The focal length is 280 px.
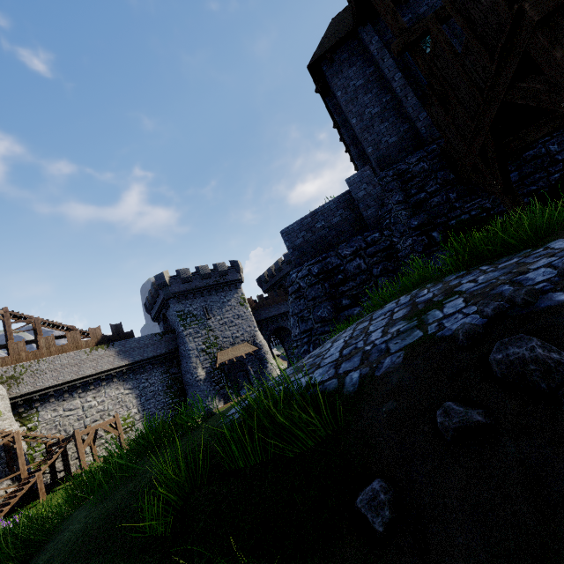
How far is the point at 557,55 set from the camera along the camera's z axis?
3.61 meters

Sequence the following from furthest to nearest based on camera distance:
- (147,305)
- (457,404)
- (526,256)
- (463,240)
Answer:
(147,305) > (463,240) > (526,256) > (457,404)

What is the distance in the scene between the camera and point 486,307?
7.04 feet

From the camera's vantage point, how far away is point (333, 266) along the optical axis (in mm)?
10312

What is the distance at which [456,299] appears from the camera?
2.93 metres

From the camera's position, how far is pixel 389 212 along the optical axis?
9.90m

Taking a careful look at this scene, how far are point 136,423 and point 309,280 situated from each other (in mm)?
27485

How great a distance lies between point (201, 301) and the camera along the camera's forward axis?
35.8 m

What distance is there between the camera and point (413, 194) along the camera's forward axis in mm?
9930

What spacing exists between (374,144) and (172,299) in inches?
1160

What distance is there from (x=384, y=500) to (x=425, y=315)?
1.98 meters

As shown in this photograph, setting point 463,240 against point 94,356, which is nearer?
point 463,240

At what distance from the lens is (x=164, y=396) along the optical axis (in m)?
31.0

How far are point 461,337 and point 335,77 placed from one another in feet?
45.4

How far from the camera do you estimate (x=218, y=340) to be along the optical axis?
34.9 m

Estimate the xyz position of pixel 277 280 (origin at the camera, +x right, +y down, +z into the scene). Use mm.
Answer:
(-846, -231, 49250)

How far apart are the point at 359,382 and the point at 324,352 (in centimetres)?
152

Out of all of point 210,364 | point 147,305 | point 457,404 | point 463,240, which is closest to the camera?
point 457,404

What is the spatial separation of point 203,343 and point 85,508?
31198 mm

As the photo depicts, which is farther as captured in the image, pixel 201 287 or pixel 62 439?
pixel 201 287

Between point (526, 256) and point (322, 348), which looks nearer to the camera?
point (526, 256)

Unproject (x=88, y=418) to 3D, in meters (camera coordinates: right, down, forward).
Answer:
(-17.62, 12.40, 25.69)

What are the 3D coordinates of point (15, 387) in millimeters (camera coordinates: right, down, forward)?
(-21683, 8566, 22938)
